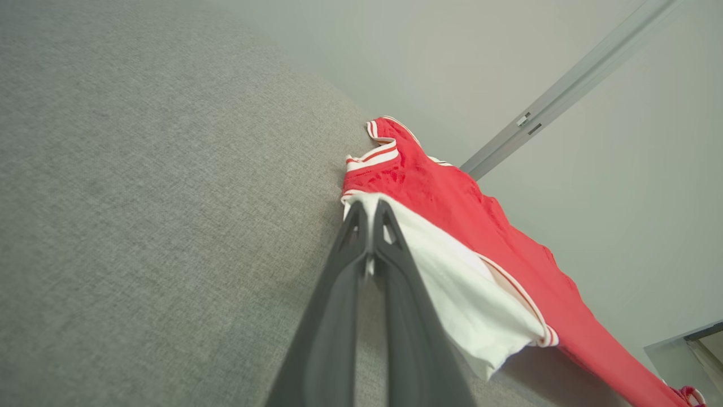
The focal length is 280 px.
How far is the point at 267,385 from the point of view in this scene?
12.2 cm

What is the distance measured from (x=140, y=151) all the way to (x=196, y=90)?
8.1cm

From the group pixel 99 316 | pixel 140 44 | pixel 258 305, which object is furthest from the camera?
pixel 140 44

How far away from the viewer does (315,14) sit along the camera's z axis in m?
0.625

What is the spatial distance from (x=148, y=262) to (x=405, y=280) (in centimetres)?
12.2

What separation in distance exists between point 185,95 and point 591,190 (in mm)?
911

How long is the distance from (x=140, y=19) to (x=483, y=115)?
0.664 meters

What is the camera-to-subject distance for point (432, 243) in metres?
0.147

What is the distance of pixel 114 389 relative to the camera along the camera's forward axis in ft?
0.314

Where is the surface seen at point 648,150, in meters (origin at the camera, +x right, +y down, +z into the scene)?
(0.697, -0.108, 0.636)

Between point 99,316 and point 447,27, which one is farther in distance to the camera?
point 447,27

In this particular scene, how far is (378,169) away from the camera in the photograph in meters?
0.258

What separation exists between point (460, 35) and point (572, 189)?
1.659ft

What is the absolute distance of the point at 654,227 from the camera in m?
0.734

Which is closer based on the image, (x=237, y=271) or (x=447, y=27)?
(x=237, y=271)

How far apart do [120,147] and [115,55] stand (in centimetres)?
9.3

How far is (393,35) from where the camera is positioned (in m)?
0.618

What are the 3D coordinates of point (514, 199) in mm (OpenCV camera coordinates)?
(439, 14, 783)

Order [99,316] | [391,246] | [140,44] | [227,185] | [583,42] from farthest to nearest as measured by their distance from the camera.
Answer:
[583,42]
[140,44]
[227,185]
[99,316]
[391,246]

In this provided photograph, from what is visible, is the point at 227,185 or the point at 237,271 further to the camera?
the point at 227,185

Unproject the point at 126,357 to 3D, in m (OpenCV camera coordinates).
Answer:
(-0.092, 0.064, 0.102)

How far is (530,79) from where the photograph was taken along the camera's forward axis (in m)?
0.611

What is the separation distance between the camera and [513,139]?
0.694 meters
